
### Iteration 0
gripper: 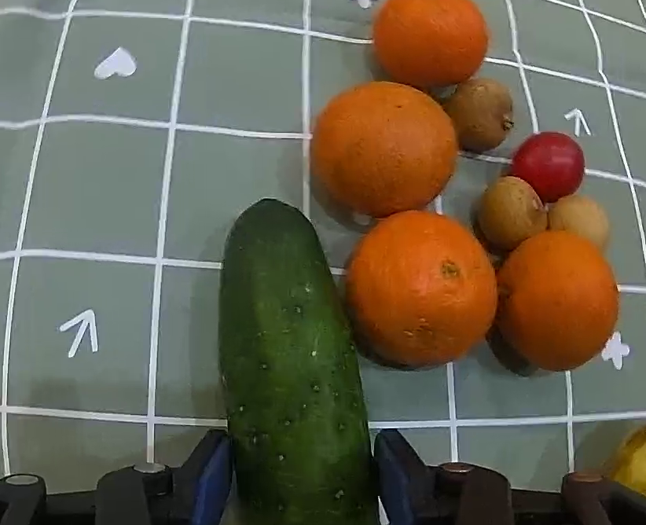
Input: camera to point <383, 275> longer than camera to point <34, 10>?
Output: No

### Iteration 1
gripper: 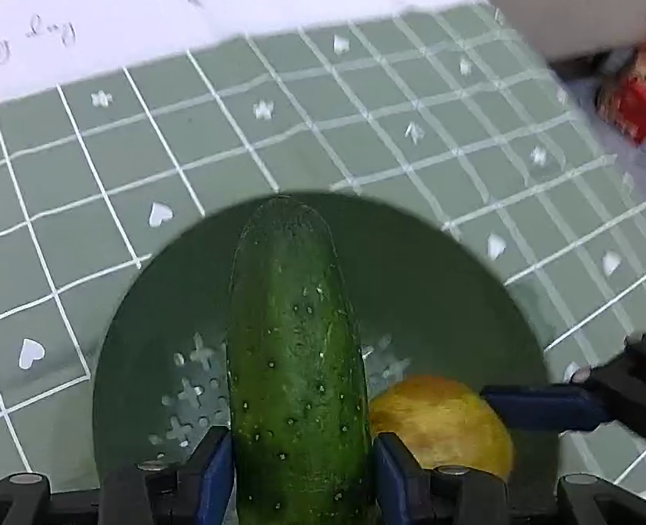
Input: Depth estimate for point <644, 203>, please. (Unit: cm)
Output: 45.7
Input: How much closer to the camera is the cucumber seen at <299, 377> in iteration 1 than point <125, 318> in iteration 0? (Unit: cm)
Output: 3.6
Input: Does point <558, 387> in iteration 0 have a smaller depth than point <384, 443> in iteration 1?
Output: No

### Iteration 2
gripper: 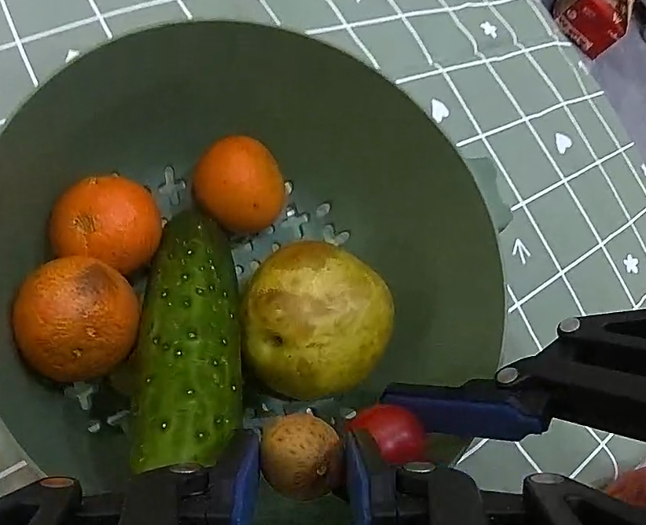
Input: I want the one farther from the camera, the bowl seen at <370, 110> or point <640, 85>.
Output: point <640, 85>
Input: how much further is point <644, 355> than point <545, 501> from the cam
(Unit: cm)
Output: 7.0
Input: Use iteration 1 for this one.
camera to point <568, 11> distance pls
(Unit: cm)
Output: 86.1
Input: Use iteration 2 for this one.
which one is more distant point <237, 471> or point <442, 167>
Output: point <442, 167>

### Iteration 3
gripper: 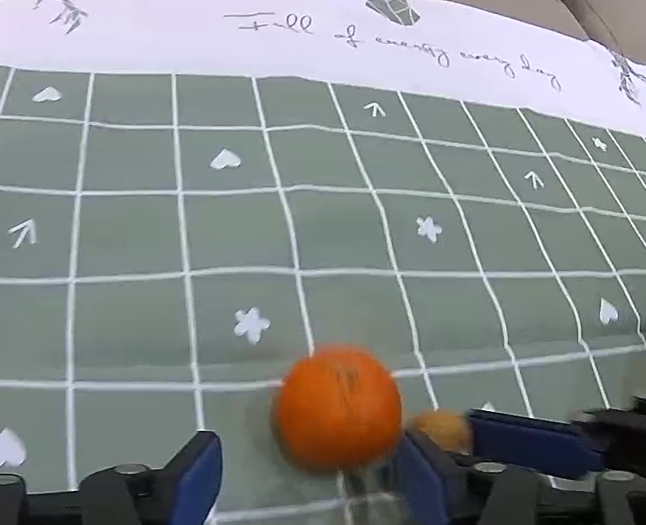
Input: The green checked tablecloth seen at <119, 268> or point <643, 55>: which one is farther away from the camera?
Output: point <643, 55>
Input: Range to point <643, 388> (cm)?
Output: 26.9
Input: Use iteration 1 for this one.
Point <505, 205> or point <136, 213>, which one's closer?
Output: point <136, 213>
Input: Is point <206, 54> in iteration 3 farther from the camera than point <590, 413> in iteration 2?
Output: Yes
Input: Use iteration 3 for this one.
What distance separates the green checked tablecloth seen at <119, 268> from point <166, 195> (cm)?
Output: 4.7
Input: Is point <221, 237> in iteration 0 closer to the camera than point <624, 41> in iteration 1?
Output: Yes
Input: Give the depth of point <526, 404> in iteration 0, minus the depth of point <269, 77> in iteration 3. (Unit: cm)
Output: -15.5
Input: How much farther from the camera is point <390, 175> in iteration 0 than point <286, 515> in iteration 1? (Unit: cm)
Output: 4.8
